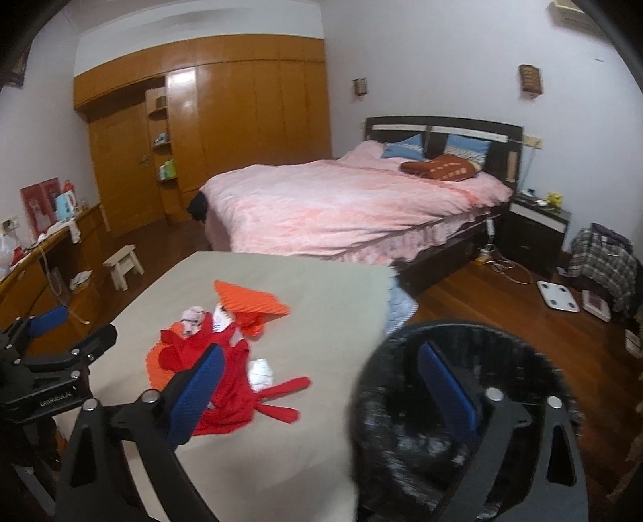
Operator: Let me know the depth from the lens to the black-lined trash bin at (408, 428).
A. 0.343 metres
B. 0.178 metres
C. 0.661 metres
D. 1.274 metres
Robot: A
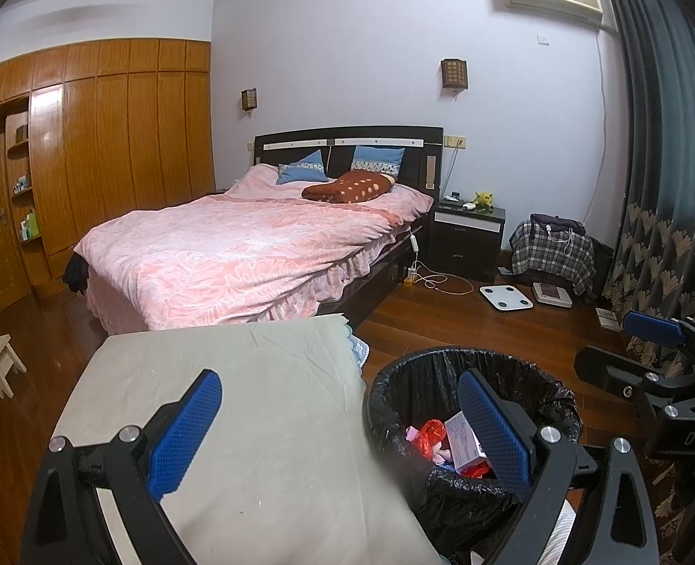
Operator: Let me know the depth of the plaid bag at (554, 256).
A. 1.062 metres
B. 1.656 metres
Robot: B
